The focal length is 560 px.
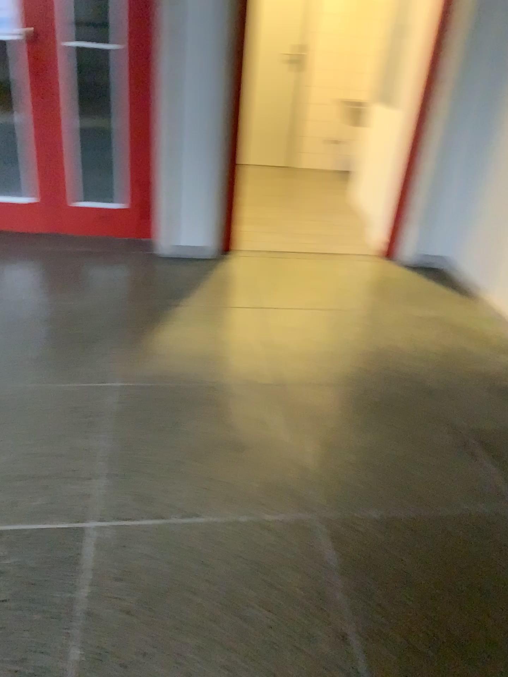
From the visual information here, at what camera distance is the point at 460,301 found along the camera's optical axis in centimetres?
324

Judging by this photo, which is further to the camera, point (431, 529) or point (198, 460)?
point (198, 460)

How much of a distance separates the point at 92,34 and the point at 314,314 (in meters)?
1.92

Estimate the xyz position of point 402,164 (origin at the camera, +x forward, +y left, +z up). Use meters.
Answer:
(3.58, -0.95, 1.07)

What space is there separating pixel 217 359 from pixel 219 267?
40.4 inches

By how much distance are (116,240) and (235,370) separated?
1.56 meters

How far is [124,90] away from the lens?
10.2ft

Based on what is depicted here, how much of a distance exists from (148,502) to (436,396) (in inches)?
50.5

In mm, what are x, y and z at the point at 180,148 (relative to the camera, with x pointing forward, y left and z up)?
(3084, 402, 1007)

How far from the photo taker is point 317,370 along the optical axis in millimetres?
2441

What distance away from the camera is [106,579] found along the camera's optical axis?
1466mm

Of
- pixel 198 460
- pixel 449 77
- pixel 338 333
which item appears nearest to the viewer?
pixel 198 460

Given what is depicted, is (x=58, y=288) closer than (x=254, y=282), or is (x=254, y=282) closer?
(x=58, y=288)

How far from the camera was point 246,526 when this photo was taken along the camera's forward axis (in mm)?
1656

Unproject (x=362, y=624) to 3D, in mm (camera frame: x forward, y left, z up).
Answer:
(1418, -277, -741)

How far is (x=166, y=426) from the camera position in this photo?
202 centimetres

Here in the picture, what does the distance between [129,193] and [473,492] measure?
2556 millimetres

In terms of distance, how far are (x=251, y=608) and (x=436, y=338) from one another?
1787 mm

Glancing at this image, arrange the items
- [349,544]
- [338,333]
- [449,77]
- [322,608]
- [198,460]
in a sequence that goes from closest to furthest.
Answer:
1. [322,608]
2. [349,544]
3. [198,460]
4. [338,333]
5. [449,77]

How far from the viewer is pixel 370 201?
4.30 m

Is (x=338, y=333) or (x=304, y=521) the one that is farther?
(x=338, y=333)

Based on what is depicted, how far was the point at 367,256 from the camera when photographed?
369 cm

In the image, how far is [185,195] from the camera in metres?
3.22
